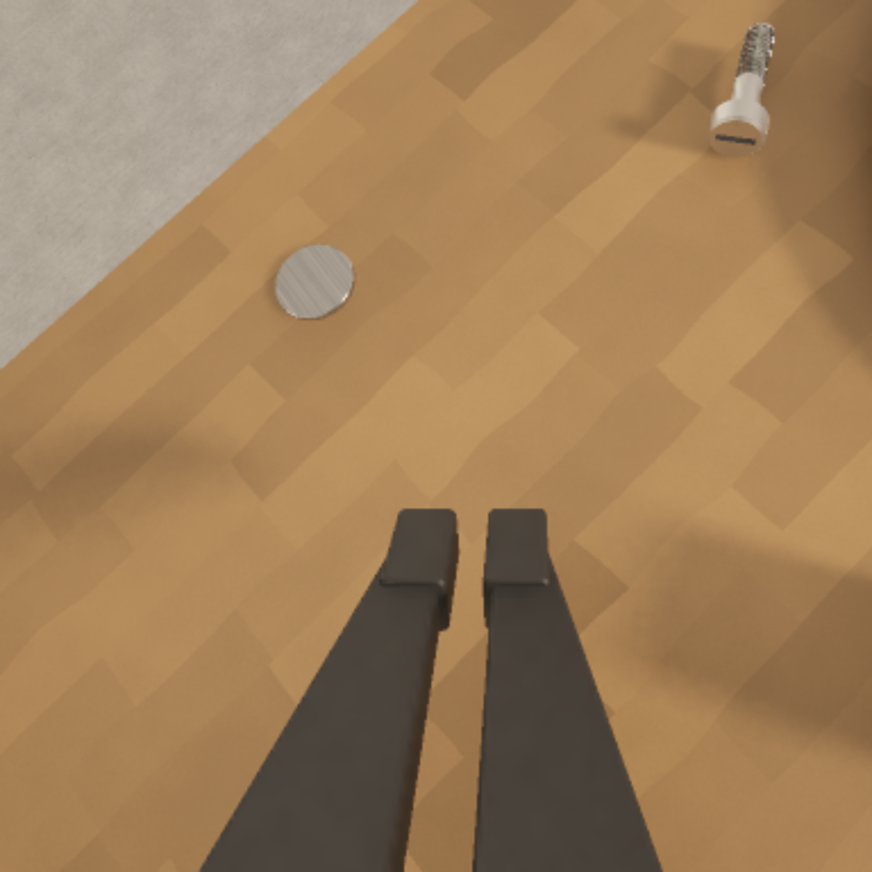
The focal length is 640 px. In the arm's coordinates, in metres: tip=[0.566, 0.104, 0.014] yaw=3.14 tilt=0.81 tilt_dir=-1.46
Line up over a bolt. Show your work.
Bolt: pixel (743, 114)
Spot straight below the gripper: (510, 552)
Error right in the picture ≈ 0.063 m
Error up in the picture ≈ 0.107 m
Picture right, in the arm's axes = (cos(yaw), sin(yaw)) = (cos(3.14), sin(3.14)) = (-1.000, 0.002)
Picture up, in the arm's axes = (-sin(yaw), cos(yaw)) = (-0.002, -1.000)
Move = error right · picture right + error up · picture up = 0.063 · (-1.000, 0.002) + 0.107 · (-0.002, -1.000) = (-0.063, -0.107) m
Goal = tip + move = (0.566, 0.104) + (-0.063, -0.107) = (0.503, -0.003) m
Length of the move = √((-0.063)² + (-0.107)²) = 0.124 m
Already lined up (within 0.02 m)? 0.124 ≥ 0.02, so no
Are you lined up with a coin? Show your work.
Coin: pixel (314, 282)
Spot straight below the gripper: (510, 552)
Error right in the picture ≈ -0.056 m
Error up in the picture ≈ 0.076 m
Picture right, in the arm's axes = (cos(yaw), sin(yaw)) = (cos(3.14), sin(3.14)) = (-1.000, 0.002)
Picture up, in the arm's axes = (-sin(yaw), cos(yaw)) = (-0.002, -1.000)
Move = error right · picture right + error up · picture up = -0.056 · (-1.000, 0.002) + 0.076 · (-0.002, -1.000) = (0.056, -0.076) m
Goal = tip + move = (0.566, 0.104) + (0.056, -0.076) = (0.622, 0.028) m
Length of the move = √(0.056² + (-0.076)²) = 0.094 m
Lined up (within 0.02 m)? 0.094 ≥ 0.02, so no
